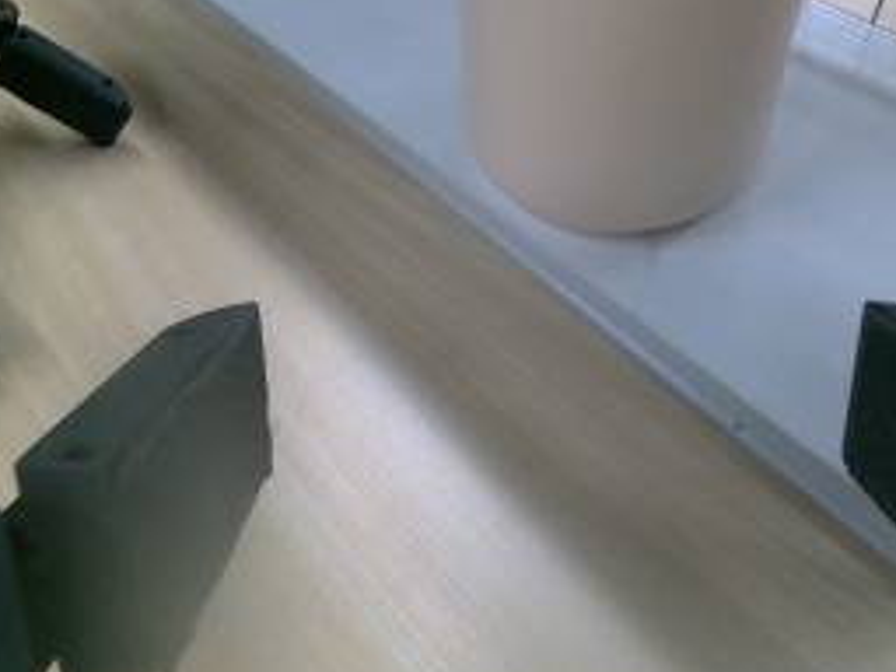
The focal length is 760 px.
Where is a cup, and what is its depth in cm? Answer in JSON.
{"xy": [631, 43], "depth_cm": 15.7}
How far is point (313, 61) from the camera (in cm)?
26.1
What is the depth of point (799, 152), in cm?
22.3
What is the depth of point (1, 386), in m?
0.202
